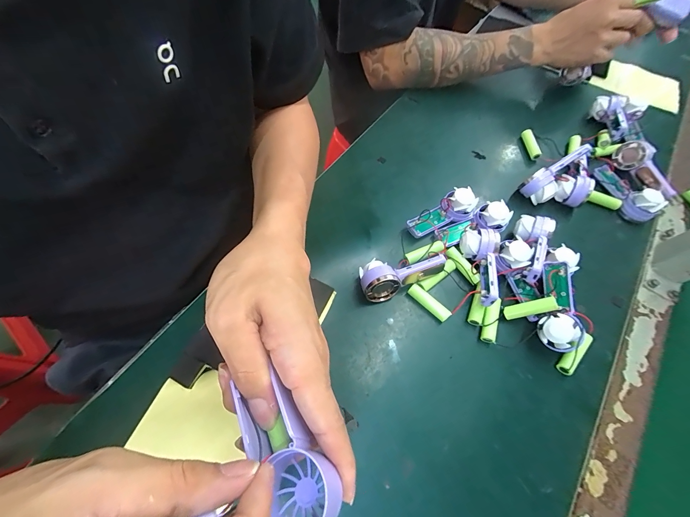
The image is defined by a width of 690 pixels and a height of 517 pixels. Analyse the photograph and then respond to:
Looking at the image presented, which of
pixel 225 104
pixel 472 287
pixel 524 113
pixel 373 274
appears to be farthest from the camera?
pixel 524 113

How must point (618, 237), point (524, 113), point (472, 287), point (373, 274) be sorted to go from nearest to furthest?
point (373, 274) → point (472, 287) → point (618, 237) → point (524, 113)

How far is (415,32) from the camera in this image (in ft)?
1.524

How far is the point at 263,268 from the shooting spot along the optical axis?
0.602 ft

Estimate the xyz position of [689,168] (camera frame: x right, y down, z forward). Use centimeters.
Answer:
(57.3, -15.0, 50.3)

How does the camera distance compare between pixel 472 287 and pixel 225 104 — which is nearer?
pixel 225 104

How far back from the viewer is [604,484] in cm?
27.4

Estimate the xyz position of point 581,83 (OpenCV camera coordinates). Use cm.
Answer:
(44.1, -32.6, 56.6)

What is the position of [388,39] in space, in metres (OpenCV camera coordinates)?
(0.067, -0.341, 0.470)

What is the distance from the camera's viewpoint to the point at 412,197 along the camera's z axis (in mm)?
399

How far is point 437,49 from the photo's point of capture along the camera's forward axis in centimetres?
47.4

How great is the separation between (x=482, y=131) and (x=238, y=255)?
47.4cm

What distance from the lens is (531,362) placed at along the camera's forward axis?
0.320 metres

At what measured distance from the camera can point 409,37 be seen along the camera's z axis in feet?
1.532

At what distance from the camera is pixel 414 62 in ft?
1.570

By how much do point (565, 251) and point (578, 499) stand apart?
0.241m

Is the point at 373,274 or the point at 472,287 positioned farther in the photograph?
the point at 472,287

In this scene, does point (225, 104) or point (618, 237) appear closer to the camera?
point (225, 104)

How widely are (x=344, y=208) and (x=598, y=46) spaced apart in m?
0.504

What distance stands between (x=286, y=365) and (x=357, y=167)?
0.330 meters

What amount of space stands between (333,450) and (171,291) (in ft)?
0.883

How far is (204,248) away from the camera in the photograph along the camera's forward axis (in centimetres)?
34.7

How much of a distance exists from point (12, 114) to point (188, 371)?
0.737 feet
